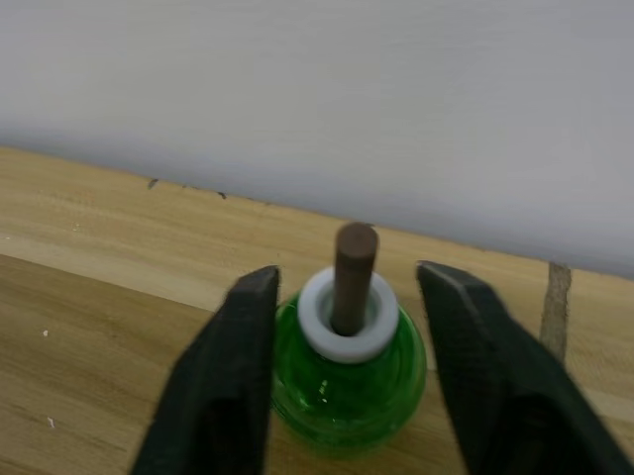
Q: How far back from the lens is the surface at column 113, row 265 (inches)? No need to be exact. Number only.
A: 6
Q: Range to the green bottle at pixel column 347, row 380 (inches)? No need to be exact. Number only.
A: 4
Q: Please determine whether the surface at column 510, row 332 is closer to the camera than the surface at column 158, row 288.
A: Yes.
